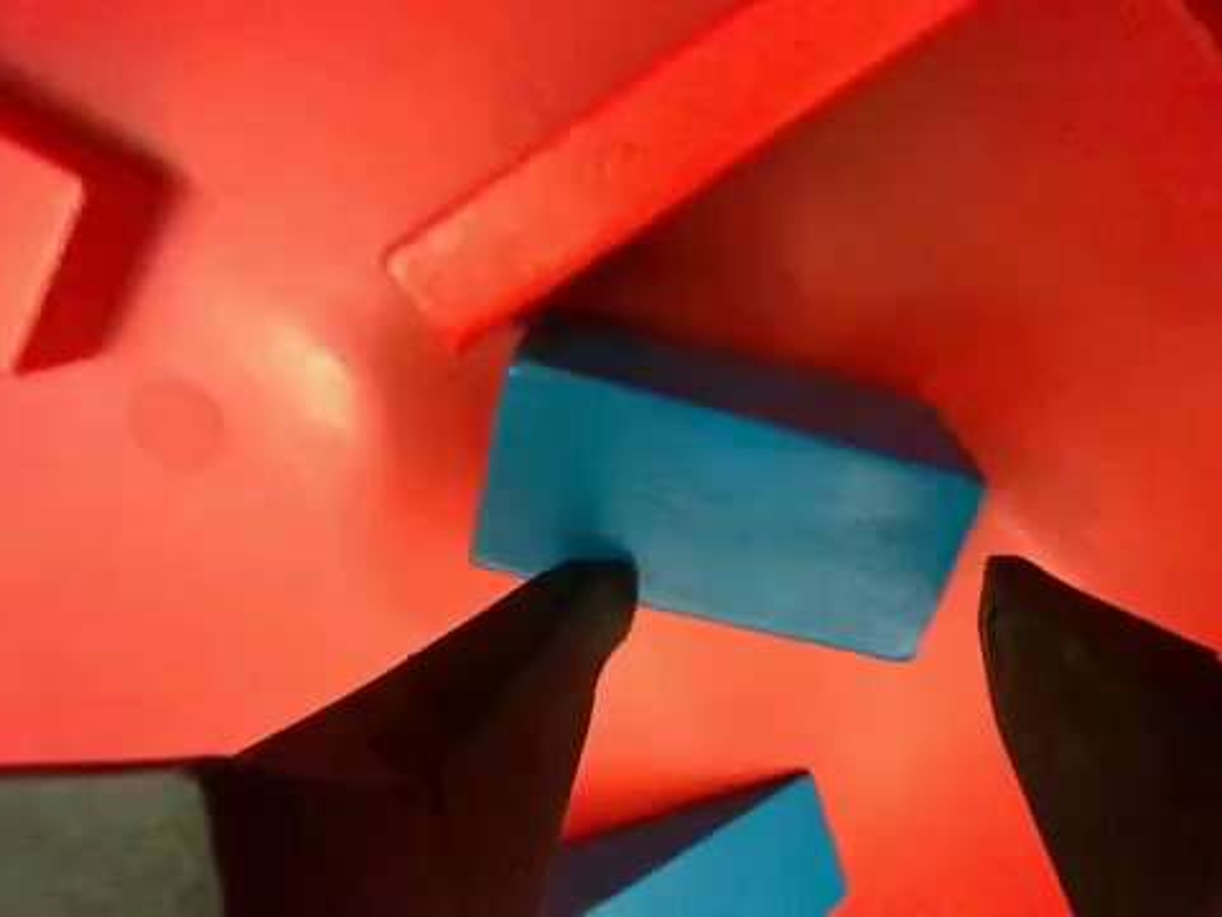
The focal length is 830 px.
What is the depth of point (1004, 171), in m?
0.129
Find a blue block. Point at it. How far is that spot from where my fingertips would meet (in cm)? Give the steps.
Where the fingertips would meet: at (806, 594), depth ≈ 10.9 cm
Blue block: at (780, 485), depth ≈ 10.7 cm
Ahead = object depth - fingertip depth = 10.7 - 10.9 = -0.2 cm
Right of the fingertips ≈ -0.4 cm
Down from the fingertips ≈ -1.4 cm
Distance = √(ahead² + right² + down²) = √((-0.2)² + (-0.4)² + (-1.4)²) = 1.5 cm
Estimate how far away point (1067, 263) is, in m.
0.133
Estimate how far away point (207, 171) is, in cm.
11.9
